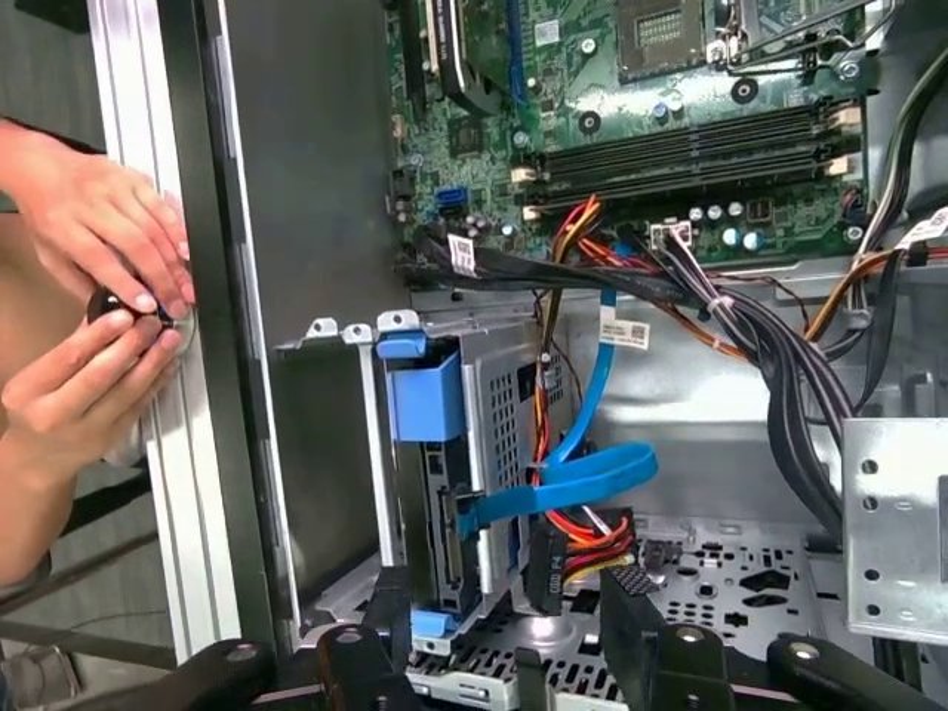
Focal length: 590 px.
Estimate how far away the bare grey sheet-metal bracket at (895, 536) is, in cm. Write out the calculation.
Real size ~ 6.0 cm
Opposite edges: (895, 419), (895, 637)
Size in pixels = 637 - 419 = 218 px
Depth = focal length * real size / size in pixels = 590 * 6.0 / 218 = 16.2 cm
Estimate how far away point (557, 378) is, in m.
0.300
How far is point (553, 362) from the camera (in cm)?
29.1
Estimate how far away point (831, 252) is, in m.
0.274
